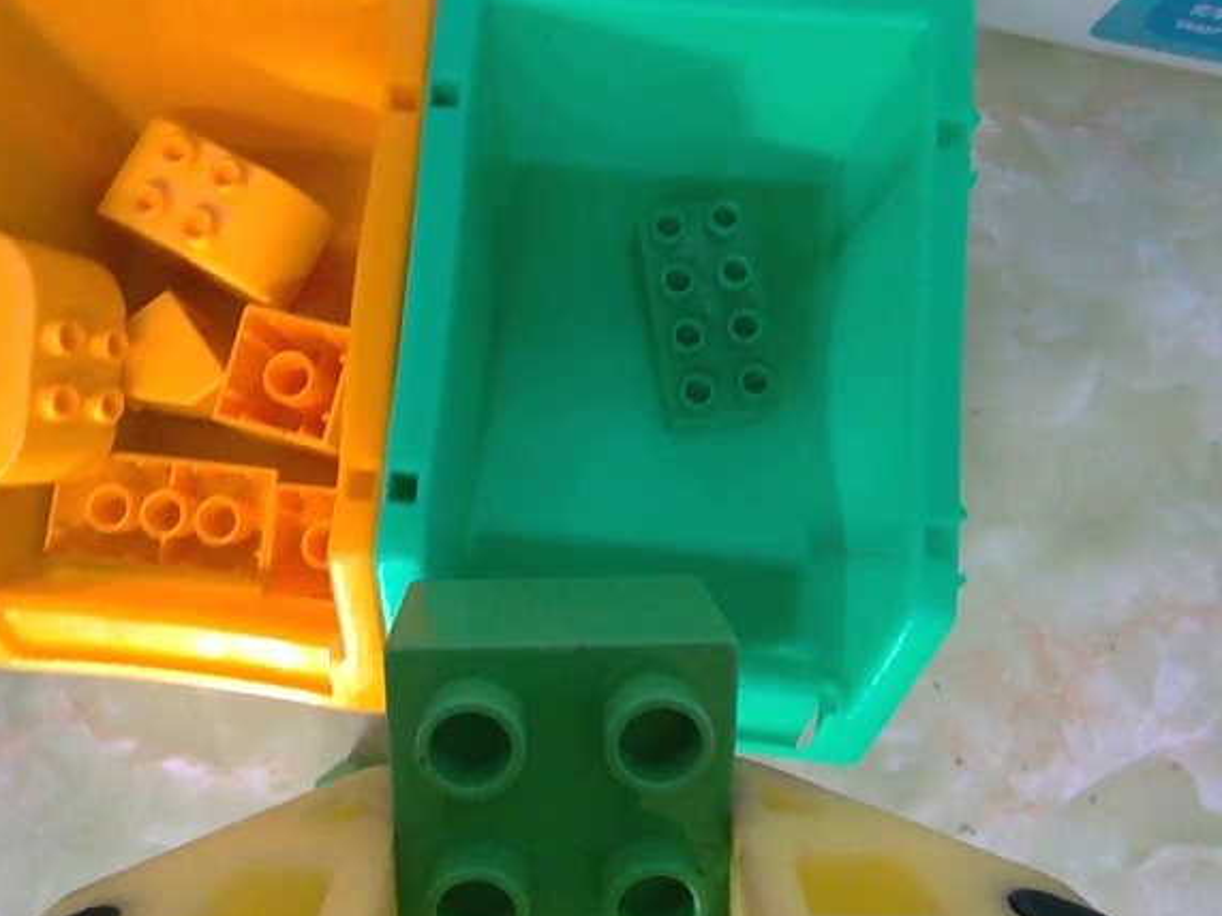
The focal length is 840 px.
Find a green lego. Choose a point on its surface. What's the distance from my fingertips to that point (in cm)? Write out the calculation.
Where the fingertips would meet: pixel (560, 807), depth ≈ 9.3 cm
Green lego: pixel (561, 709), depth ≈ 7.2 cm
Forward = object depth − fingertip depth = 7.2 − 9.3 = -2.1 cm
Right of the fingertips ≈ 0.0 cm
Down from the fingertips ≈ -1.7 cm
Distance = √(forward² + right² + down²) = √((-2.1)² + 0.0² + (-1.7)²) = 2.7 cm
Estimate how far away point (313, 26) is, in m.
0.205
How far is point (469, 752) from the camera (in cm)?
7.4
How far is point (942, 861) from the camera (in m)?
0.066
